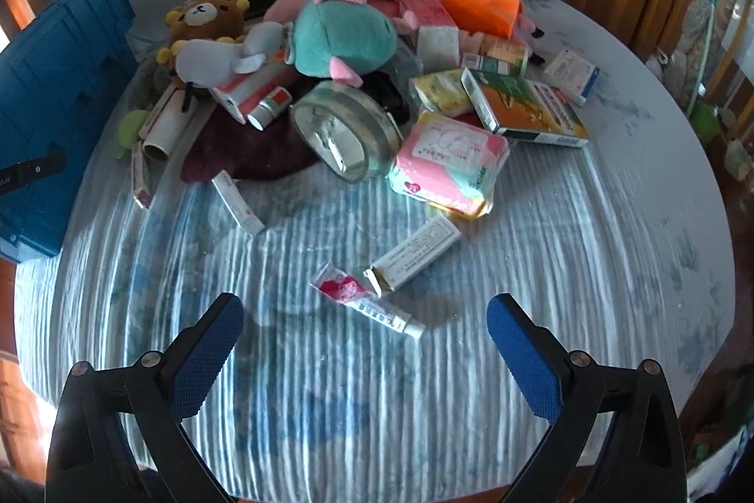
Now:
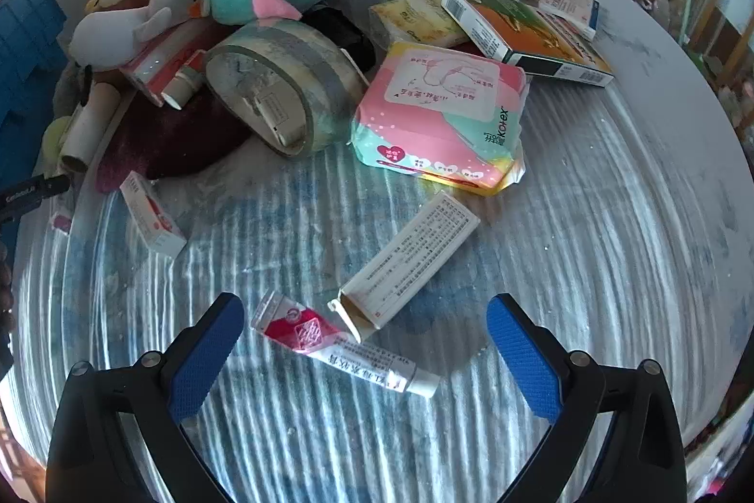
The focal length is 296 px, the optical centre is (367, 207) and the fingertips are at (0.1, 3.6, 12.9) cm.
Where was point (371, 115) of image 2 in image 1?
[402, 163]
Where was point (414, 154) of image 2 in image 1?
[425, 189]
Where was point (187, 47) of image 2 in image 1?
[270, 82]
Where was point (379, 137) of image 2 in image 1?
[406, 177]
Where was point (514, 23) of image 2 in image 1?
[509, 101]
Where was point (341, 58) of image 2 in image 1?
[387, 121]
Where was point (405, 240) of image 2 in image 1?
[414, 240]
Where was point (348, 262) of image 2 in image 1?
[377, 250]
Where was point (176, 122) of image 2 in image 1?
[260, 140]
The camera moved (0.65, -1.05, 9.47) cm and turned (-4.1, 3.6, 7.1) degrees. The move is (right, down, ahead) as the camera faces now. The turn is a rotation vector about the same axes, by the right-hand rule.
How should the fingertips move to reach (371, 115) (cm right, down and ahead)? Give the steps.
Match in image 1: (402, 163)
Lens distortion: too large to triangulate
Estimated depth ~ 14.0 cm
Right of the camera = (x - centre x) * depth / focal length = (371 - 367) * 14.0 / 296 = 0.2 cm
Down from the camera = (y - centre y) * depth / focal length = (115 - 207) * 14.0 / 296 = -4.4 cm
Offset = (right, down, depth) - fingertips = (0.2, -4.4, 14.0) - (0.1, 3.6, 12.9) = (0.1, -8.0, 1.1) cm
Between the fingers? no
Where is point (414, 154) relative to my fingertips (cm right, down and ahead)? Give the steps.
Match in image 1: (425, 189)
Lens distortion: too large to triangulate
Estimated depth ~ 14.6 cm
Right of the camera = (x - centre x) * depth / focal length = (414 - 367) * 14.6 / 296 = 2.3 cm
Down from the camera = (y - centre y) * depth / focal length = (154 - 207) * 14.6 / 296 = -2.6 cm
Offset = (right, down, depth) - fingertips = (2.3, -2.6, 14.6) - (0.1, 3.6, 12.9) = (2.2, -6.2, 1.7) cm
Between the fingers? no
